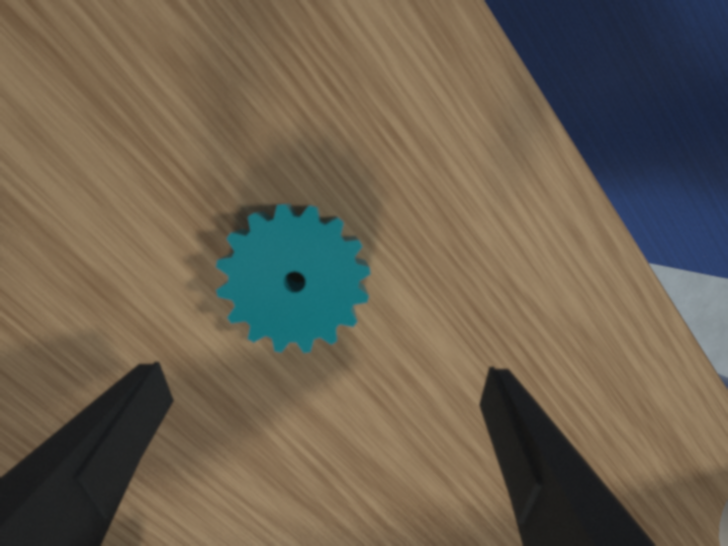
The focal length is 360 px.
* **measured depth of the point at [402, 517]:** 15.7 centimetres
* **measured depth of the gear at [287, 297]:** 11.7 centimetres
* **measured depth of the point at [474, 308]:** 14.0 centimetres
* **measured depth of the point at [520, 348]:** 14.6 centimetres
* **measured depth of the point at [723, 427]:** 16.4 centimetres
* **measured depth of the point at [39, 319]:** 12.5 centimetres
